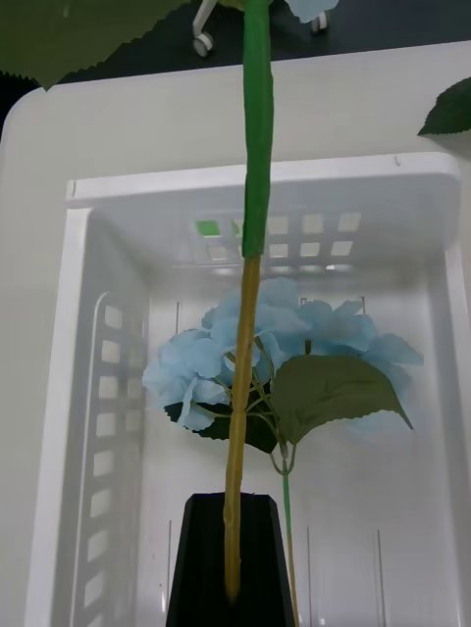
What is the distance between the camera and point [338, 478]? about 0.292 metres
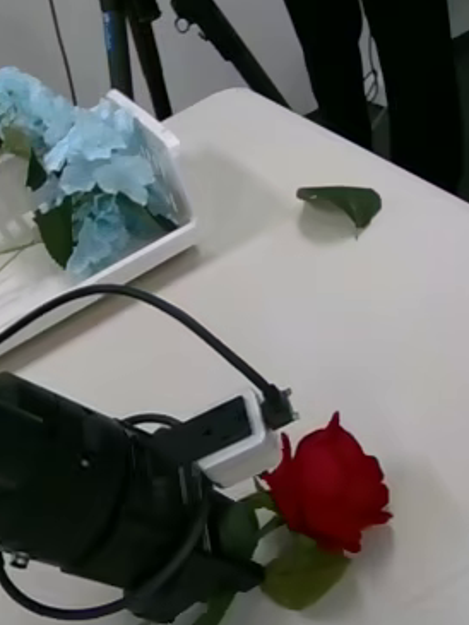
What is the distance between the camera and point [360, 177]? about 0.769 metres
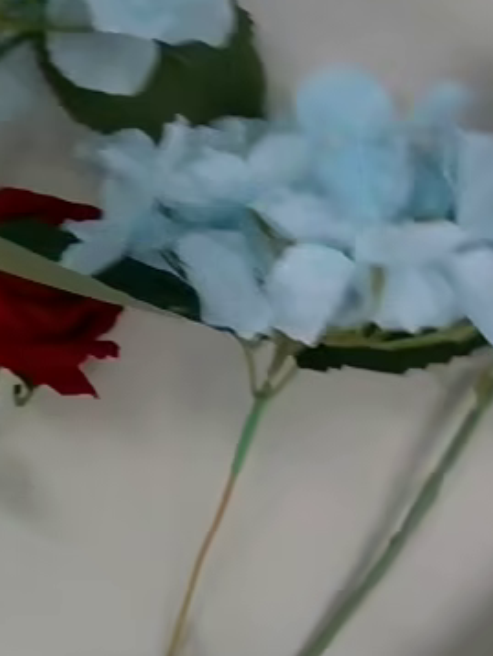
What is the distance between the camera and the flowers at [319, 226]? about 0.193 metres
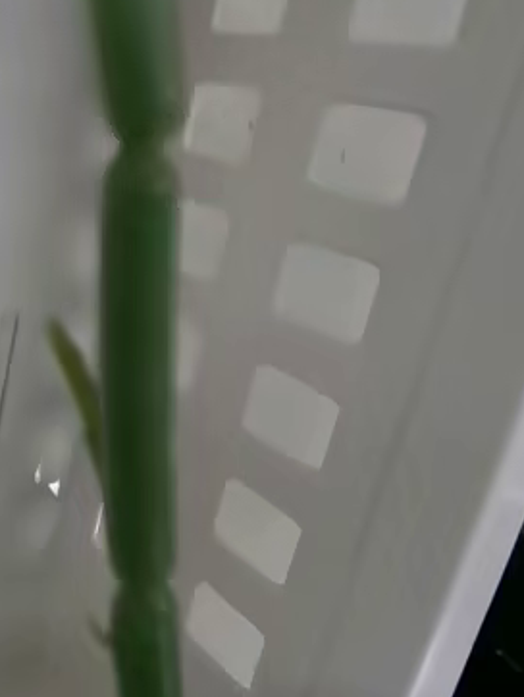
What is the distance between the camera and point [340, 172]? about 0.137 metres
